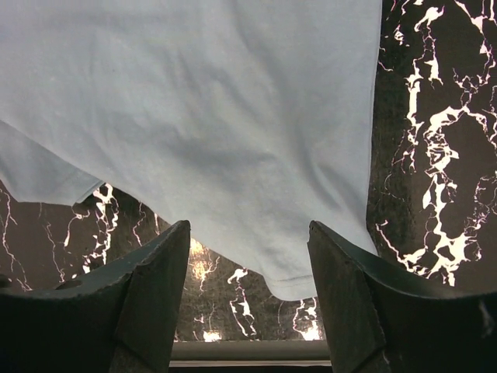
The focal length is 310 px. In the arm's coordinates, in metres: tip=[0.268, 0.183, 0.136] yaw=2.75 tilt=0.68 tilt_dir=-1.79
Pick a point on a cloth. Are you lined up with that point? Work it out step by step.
Cloth: pixel (223, 112)
Where the gripper would land if it went straight down: (268, 185)
Offset right in the picture: about -0.039 m
Offset up in the picture: about 0.062 m
Picture right, in the arm's axes = (cos(yaw), sin(yaw)) = (cos(2.75), sin(2.75)) = (-0.924, 0.382)
Picture up, in the arm's axes = (-sin(yaw), cos(yaw)) = (-0.382, -0.924)
Move = offset right * picture right + offset up * picture up = -0.039 * (-0.924, 0.382) + 0.062 * (-0.382, -0.924) = (0.012, -0.072) m
Target = tip + move = (0.268, 0.183) + (0.012, -0.072) = (0.280, 0.111) m
Distance to move = sqrt(0.012^2 + (-0.072)^2) = 0.073 m
Lined up (within 0.02 m)? 0.073 >= 0.02, so no
